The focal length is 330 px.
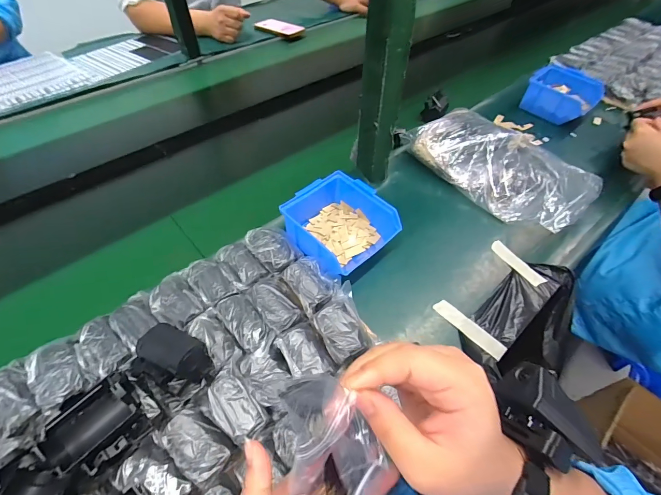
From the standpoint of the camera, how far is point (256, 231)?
45.7 cm

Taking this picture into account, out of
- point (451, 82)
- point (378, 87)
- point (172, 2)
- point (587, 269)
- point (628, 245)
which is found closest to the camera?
point (378, 87)

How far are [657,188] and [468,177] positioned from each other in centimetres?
31.6

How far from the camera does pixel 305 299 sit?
1.333 feet

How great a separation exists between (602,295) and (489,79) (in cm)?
68.8

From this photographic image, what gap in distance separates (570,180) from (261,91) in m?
0.891

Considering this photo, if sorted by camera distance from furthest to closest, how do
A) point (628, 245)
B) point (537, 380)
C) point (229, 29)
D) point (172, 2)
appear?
point (229, 29) → point (172, 2) → point (628, 245) → point (537, 380)

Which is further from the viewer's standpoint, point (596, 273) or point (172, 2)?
point (172, 2)

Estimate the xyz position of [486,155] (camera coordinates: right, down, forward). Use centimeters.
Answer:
(26.6, -15.8, 56.8)

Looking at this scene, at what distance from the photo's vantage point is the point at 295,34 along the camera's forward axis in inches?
41.33

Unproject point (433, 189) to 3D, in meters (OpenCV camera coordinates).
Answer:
(0.189, -0.106, 0.608)

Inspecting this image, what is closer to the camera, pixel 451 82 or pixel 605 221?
pixel 605 221

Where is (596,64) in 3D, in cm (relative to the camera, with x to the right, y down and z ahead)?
(65.4, -44.9, 81.7)

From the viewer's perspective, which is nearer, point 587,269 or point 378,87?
point 378,87

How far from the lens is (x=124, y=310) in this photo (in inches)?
15.05

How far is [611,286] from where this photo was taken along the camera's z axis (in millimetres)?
689

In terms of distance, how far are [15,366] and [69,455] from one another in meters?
0.134

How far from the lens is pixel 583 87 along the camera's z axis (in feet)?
2.365

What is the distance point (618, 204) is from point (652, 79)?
425 millimetres

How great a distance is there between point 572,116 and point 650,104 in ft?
0.538

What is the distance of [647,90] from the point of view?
728mm

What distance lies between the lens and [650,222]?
621mm

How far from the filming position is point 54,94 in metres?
0.806
